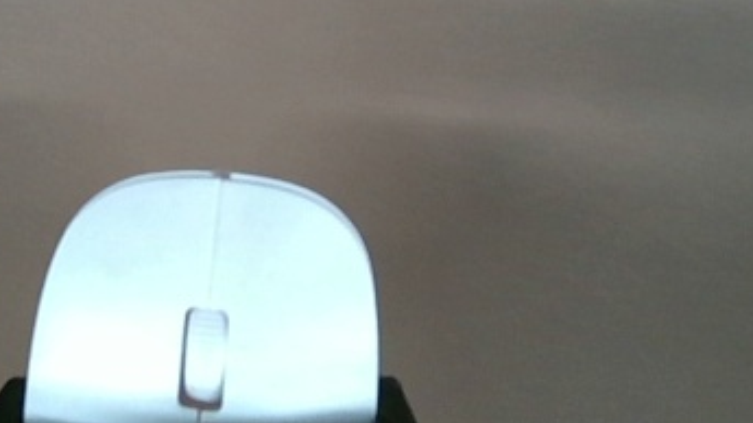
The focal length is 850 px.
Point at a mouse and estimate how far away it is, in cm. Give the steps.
Position in the image: (199, 402)
Edge pixels: (25, 402), (374, 413)
Size in pixels = sqrt((374 - 25)^2 + (413 - 402)^2) = 349 px
Real size: about 5.7 cm
Distance = focal length * real size / size in pixels = 850 * 5.7 / 349 = 13.9 cm
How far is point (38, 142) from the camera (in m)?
0.28
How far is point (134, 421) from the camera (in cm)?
13.3
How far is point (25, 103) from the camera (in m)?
0.28
